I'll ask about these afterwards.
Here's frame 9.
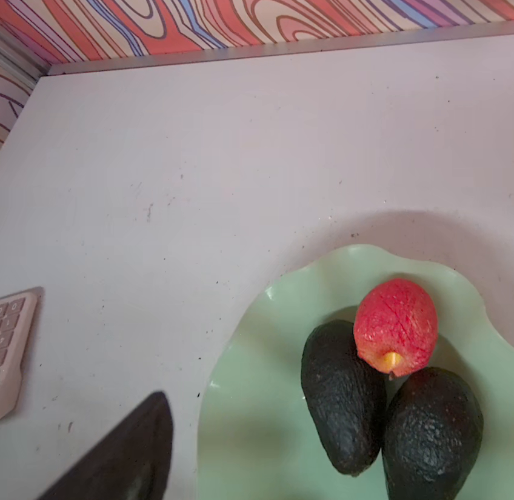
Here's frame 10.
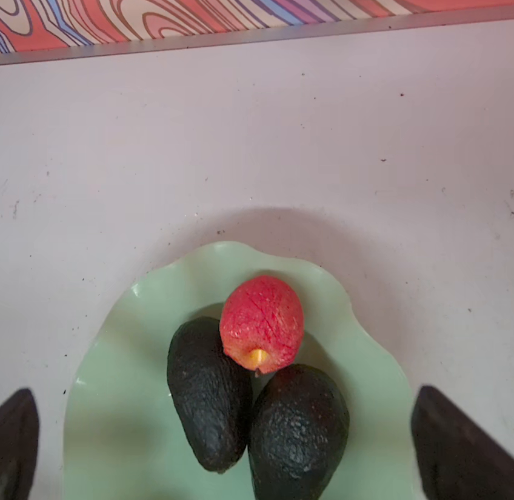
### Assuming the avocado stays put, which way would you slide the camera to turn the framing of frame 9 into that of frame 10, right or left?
Right.

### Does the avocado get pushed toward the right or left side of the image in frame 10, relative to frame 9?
Left.

